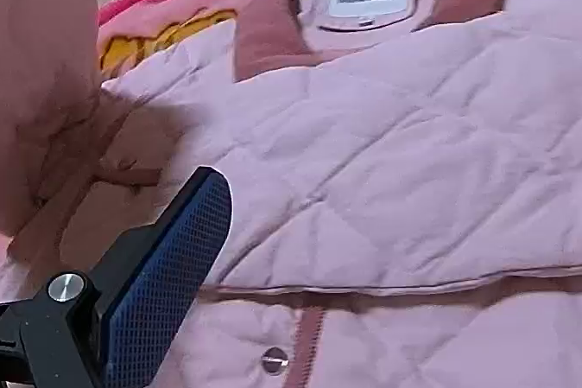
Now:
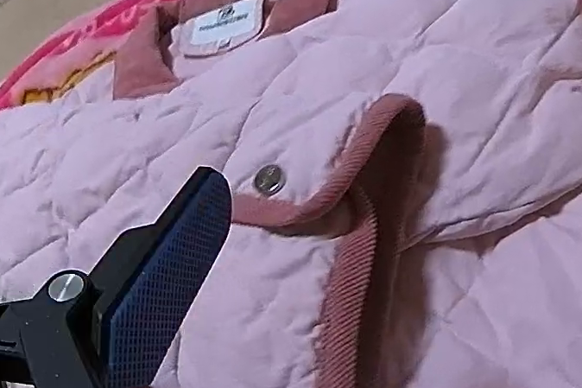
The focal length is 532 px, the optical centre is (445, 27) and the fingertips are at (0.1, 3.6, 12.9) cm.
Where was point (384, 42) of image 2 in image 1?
out of view
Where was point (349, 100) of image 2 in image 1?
[560, 106]
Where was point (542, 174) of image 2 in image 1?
out of view
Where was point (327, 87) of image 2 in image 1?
[533, 88]
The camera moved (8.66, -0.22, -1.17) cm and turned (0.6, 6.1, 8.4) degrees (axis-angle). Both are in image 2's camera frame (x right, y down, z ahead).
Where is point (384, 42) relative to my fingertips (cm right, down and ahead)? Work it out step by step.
In image 1: out of view, so can't triangulate
Depth by eye ≈ 30.9 cm
Right of the camera = (x - centre x) * depth / focal length = (384 - 445) * 30.9 / 532 = -3.5 cm
Down from the camera = (y - centre y) * depth / focal length = (42 - 27) * 30.9 / 532 = 0.9 cm
From the fingertips = (right, down, depth) - fingertips = (-3.5, 0.9, 30.9) - (0.1, 3.6, 12.9) = (-3.6, -2.7, 18.0) cm
Would closing now pinch that exact spot? no
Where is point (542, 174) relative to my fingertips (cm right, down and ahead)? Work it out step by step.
In image 1: out of view, so can't triangulate
Depth by eye ≈ 21.6 cm
Right of the camera ≈ 4.1 cm
Down from the camera ≈ 6.2 cm
From the fingertips = (right, down, depth) - fingertips = (4.1, 6.2, 21.6) - (0.1, 3.6, 12.9) = (4.0, 2.6, 8.7) cm
Would closing now pinch that exact spot? no
